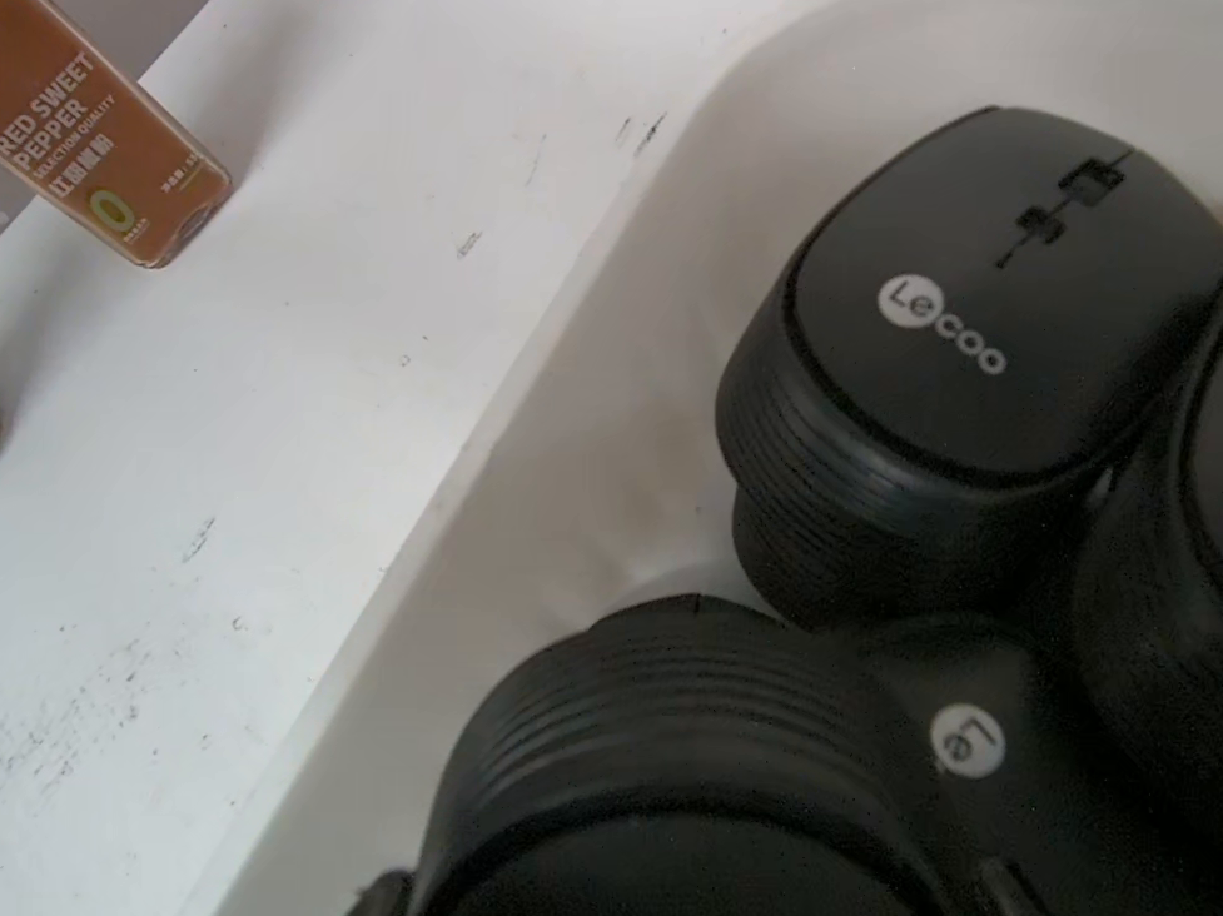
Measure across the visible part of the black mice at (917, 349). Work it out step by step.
Actual span ≈ 5.3 cm
Edges: (793, 258), (1092, 478)
Span in pixels = √((1092 - 793)² + (478 - 258)²) = 371 px
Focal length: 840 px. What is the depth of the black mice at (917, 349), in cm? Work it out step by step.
Distance from the camera = focal length · actual span / span in pixels = 840 · 5.3 / 371 = 12.0 cm
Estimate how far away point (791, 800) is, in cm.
7.4
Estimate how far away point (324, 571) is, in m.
0.22
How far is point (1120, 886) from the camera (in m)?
0.10
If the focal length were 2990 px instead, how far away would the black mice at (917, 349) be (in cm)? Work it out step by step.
Distance from the camera = focal length · actual span / span in pixels = 2990 · 5.3 / 371 = 42.7 cm
